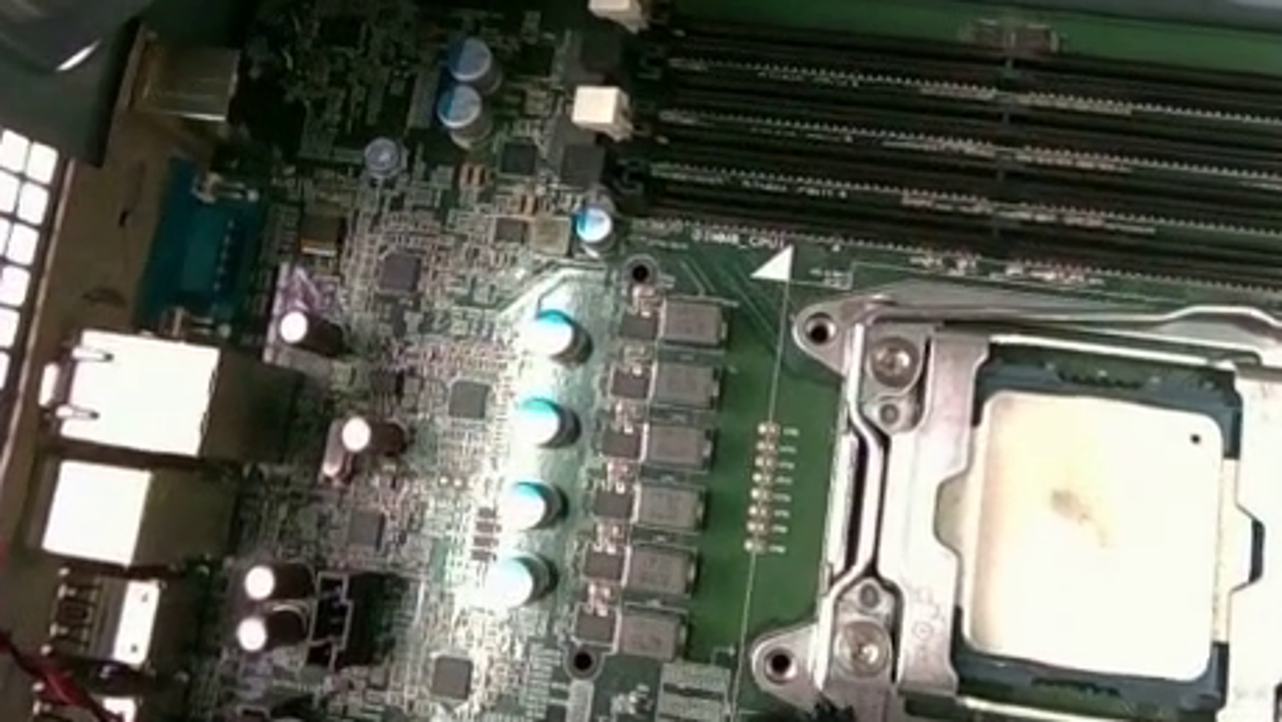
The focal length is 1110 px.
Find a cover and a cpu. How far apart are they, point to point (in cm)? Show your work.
Cover: at (901, 505), depth ~ 17.8 cm
Cpu: at (1105, 517), depth ~ 17.3 cm
Gap in the image plane ~ 3.1 cm
Depth gap = 17.8 - 17.3 = 0.5 cm
Straight-line distance = sqrt(gap in the image plane**2 + depth gap**2) = sqrt(3.1**2 + 0.5**2) = 3.1 cm
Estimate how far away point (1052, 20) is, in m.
0.20
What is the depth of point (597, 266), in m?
0.19
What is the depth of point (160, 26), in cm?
18.1
